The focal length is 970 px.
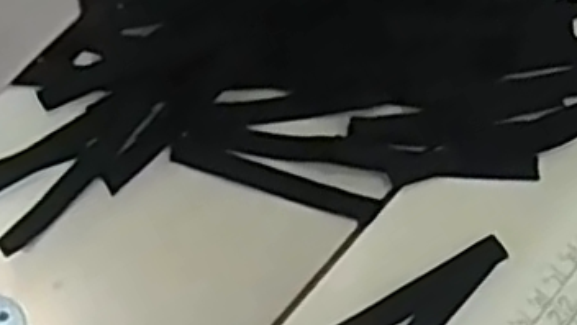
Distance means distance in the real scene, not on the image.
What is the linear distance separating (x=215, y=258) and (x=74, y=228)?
0.051 meters

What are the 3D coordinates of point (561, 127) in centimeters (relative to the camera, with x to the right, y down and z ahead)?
(10.1, -1.3, 35.2)

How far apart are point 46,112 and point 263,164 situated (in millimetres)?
84

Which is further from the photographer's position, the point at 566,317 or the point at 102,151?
the point at 102,151

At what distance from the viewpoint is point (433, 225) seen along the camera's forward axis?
0.343 meters

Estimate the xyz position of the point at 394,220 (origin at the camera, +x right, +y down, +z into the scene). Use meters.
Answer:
(0.038, 0.021, 0.345)

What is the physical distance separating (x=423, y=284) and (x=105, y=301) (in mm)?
110

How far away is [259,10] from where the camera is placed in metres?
0.379

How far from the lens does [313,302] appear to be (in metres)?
0.335

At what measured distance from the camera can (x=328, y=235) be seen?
0.347m

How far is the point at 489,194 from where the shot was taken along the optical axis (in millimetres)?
346

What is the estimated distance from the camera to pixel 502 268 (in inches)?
13.19

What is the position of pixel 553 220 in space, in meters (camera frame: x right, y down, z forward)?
(0.095, 0.021, 0.341)

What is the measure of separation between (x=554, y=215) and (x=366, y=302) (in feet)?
0.247

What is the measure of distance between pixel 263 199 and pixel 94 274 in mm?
64

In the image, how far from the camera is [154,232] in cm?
35.1

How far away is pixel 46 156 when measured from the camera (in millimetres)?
362

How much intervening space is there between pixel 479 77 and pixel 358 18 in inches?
2.06

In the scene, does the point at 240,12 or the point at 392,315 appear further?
the point at 240,12

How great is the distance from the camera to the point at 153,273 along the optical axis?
0.345 m

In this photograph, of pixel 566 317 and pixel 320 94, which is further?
pixel 320 94
